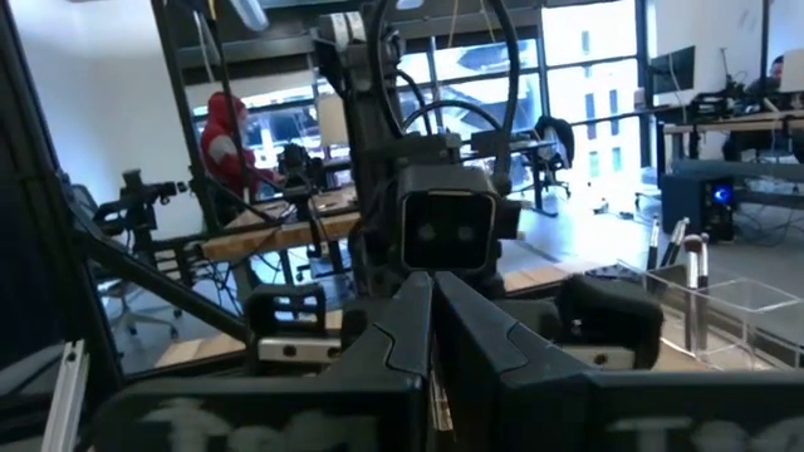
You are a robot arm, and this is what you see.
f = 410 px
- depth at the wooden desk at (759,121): 260 cm
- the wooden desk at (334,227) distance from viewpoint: 151 cm
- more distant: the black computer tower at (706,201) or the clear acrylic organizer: the black computer tower
